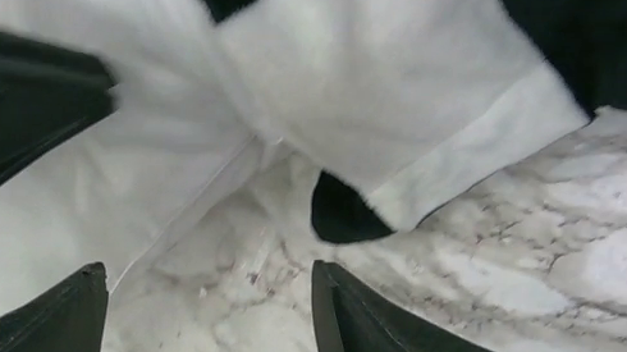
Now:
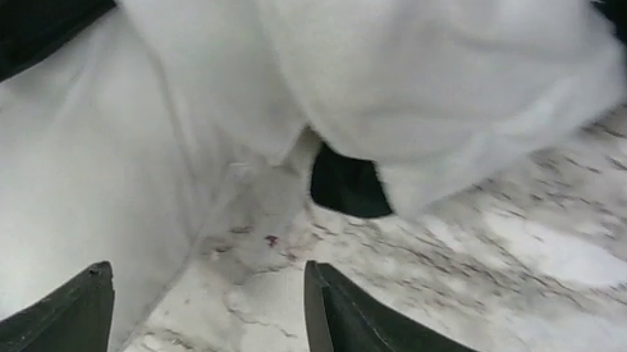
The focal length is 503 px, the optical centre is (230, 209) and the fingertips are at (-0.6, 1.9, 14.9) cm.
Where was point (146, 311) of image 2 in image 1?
[143, 344]
